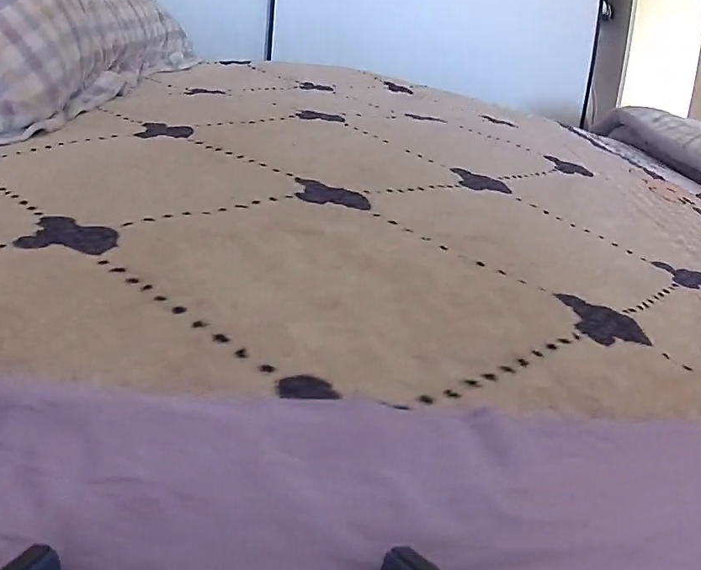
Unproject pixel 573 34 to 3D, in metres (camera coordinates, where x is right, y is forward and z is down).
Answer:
(0.630, 1.561, -0.697)

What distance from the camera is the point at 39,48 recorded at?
56.2 centimetres

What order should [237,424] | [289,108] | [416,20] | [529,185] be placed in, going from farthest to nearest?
[416,20] > [289,108] > [529,185] > [237,424]

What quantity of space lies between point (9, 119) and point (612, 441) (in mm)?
558

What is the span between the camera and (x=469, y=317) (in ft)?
1.042

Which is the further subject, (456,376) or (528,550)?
(456,376)

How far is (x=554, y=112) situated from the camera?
5.403 feet

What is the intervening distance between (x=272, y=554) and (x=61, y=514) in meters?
0.059

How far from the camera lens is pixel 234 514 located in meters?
0.159

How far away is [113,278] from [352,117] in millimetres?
526

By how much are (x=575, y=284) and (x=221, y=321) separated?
0.245 metres

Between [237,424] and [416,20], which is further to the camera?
[416,20]

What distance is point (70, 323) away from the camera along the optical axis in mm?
249

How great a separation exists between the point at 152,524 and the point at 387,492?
6.9cm

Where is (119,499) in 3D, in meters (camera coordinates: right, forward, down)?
(-0.063, 0.157, 0.058)

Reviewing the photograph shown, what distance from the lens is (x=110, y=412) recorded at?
190 millimetres

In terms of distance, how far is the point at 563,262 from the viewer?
0.438m

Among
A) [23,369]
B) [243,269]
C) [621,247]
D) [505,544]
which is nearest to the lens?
[505,544]

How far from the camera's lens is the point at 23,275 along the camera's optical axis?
0.925ft

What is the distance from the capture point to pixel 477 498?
183mm

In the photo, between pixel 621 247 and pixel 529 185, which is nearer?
pixel 621 247

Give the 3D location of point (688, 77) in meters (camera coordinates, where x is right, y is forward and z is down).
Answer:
(1.536, 2.421, -0.980)

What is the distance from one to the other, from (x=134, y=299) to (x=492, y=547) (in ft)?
0.631
